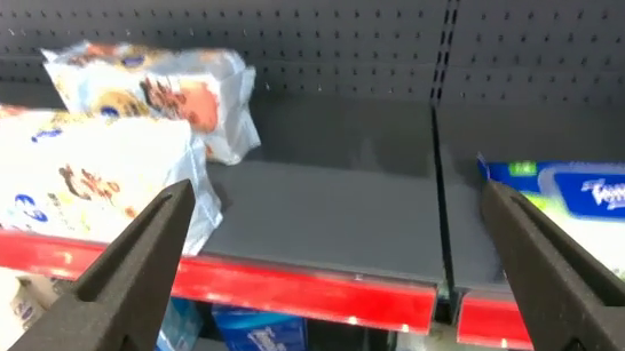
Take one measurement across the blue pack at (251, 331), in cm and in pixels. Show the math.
Actual span: about 13.6 cm
Edges: (220, 328), (305, 337)
Apparent span = sqrt((305 - 220)^2 + (337 - 328)^2) = 85 px
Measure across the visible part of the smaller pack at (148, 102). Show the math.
Actual span: about 21.2 cm
Edges: (60, 97), (248, 108)
Apparent span = sqrt((248 - 60)^2 + (108 - 97)^2) = 188 px
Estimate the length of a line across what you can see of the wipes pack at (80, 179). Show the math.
Actual span: about 10.6 cm
Edges: (73, 237), (89, 115)
Apparent span = sqrt((89 - 73)^2 + (237 - 115)^2) = 123 px
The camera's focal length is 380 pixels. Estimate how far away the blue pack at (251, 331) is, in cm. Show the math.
Depth = focal length * actual span / apparent span = 380 * 13.6 / 85 = 60.8 cm
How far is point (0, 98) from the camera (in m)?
0.586
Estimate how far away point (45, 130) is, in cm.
29.6
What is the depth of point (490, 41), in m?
0.437
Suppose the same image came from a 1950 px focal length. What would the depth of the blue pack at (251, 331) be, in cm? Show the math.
Depth = focal length * actual span / apparent span = 1950 * 13.6 / 85 = 312.0 cm
